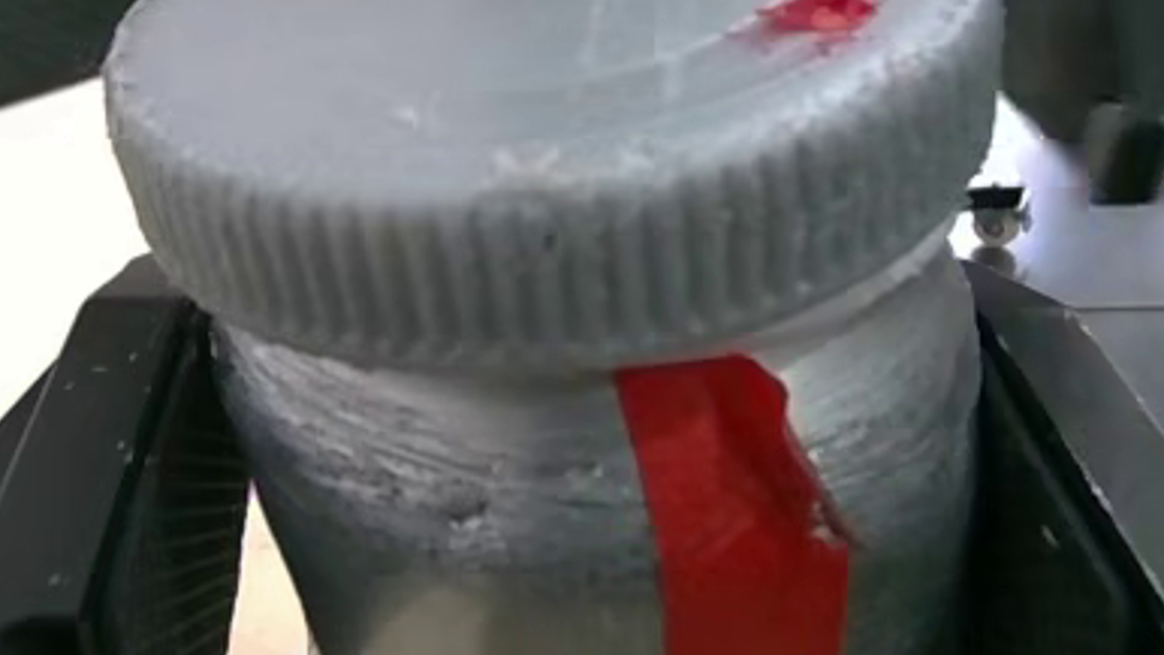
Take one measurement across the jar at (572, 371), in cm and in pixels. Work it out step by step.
Real size ≈ 4.4 cm
Edge pixels: (221, 371), (975, 371)
Apparent size = 975 - 221 = 754 px
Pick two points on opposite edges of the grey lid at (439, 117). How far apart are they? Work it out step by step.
Real size ≈ 4.6 cm
Edge pixels: (120, 153), (995, 55)
Apparent size = √((995 - 120)² + (153 - 55)²) = 880 px
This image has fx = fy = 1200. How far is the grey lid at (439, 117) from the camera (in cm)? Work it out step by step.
Depth = focal length × real size / apparent size = 1200 × 4.6 / 880 = 6.3 cm
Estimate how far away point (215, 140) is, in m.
0.06
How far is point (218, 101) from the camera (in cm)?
6.3
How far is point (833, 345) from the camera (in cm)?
6.1
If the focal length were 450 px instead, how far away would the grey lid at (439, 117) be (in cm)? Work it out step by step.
Depth = focal length × real size / apparent size = 450 × 4.6 / 880 = 2.4 cm
